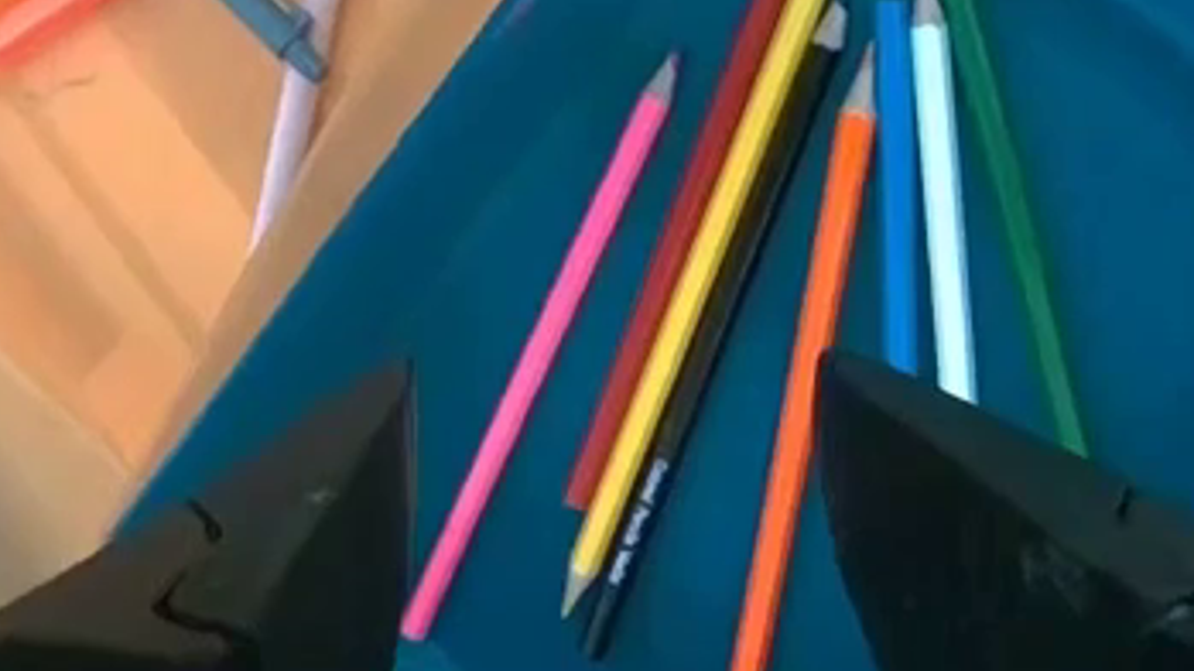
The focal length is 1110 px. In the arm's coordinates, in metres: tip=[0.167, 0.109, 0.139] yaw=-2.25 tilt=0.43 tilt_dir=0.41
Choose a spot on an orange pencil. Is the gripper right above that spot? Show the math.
Orange pencil: pixel (853, 131)
Going straight down, the gripper lands at: (812, 184)
Gap right in the picture ≈ 0.009 m
Gap up in the picture ≈ 0.013 m
Picture right, in the arm's axes = (cos(yaw), sin(yaw)) = (cos(-2.25), sin(-2.25)) = (-0.628, -0.778)
Picture up, in the arm's axes = (-sin(yaw), cos(yaw)) = (0.778, -0.628)
Move = gap right × picture right + gap up × picture up = 0.009 × (-0.628, -0.778) + 0.013 × (0.778, -0.628) = (0.004, -0.015) m
Goal = tip + move = (0.167, 0.109) + (0.004, -0.015) = (0.171, 0.094) m
Length of the move = √(0.004² + (-0.015)²) = 0.016 m
Lined up (within 0.02 m)? 0.016 < 0.02, so yes
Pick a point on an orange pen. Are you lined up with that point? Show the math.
Orange pen: pixel (46, 5)
Going straight down, the gripper lands at: (812, 184)
Gap right in the picture ≈ -0.214 m
Gap up in the picture ≈ 0.039 m
Picture right, in the arm's axes = (cos(yaw), sin(yaw)) = (cos(-2.25), sin(-2.25)) = (-0.628, -0.778)
Picture up, in the arm's axes = (-sin(yaw), cos(yaw)) = (0.778, -0.628)
Move = gap right × picture right + gap up × picture up = -0.214 × (-0.628, -0.778) + 0.039 × (0.778, -0.628) = (0.165, 0.142) m
Goal = tip + move = (0.167, 0.109) + (0.165, 0.142) = (0.332, 0.251) m
Length of the move = √(0.165² + 0.142²) = 0.218 m
Lined up (within 0.02 m)? 0.218 ≥ 0.02, so no
